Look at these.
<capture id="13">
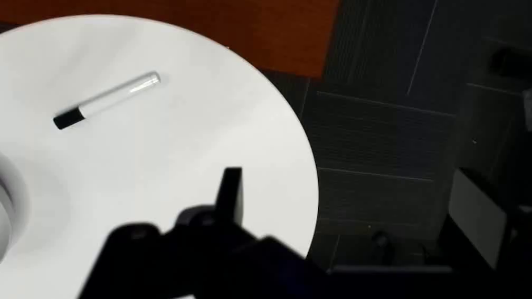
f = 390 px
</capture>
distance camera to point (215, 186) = 59.6 cm
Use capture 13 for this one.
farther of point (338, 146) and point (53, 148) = Point (338, 146)
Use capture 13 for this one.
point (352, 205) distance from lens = 162.2 cm
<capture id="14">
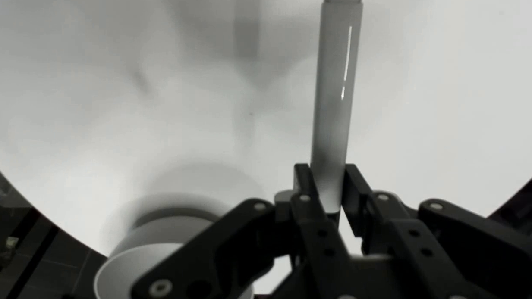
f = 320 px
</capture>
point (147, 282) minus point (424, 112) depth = -22.6 cm
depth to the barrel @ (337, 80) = 14.3 cm
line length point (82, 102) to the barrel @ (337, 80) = 23.9 cm
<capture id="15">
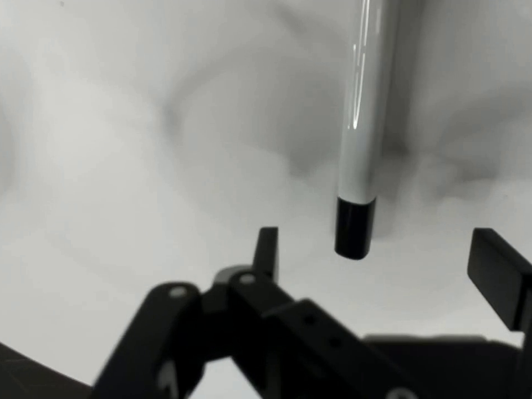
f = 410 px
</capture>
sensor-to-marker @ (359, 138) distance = 18.0 cm
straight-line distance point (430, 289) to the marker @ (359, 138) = 10.4 cm
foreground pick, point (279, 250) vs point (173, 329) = Point (173, 329)
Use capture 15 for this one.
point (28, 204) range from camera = 26.6 cm
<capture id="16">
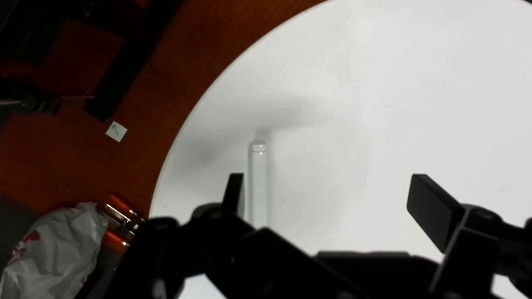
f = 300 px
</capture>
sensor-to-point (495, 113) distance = 33.4 cm
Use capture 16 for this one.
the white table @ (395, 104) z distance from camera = 31.8 cm
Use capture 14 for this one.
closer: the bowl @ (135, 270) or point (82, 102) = Point (82, 102)
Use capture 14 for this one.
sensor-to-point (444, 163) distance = 35.0 cm
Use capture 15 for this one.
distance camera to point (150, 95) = 20.4 cm
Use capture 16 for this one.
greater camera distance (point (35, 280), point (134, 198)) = Point (134, 198)
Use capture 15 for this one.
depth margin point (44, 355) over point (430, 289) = 13.8 cm
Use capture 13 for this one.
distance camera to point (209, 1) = 119.5 cm
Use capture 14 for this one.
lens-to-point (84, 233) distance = 37.6 cm
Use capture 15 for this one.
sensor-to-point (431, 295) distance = 22.6 cm
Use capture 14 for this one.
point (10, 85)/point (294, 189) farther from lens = Point (10, 85)
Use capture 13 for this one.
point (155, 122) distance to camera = 54.1 cm
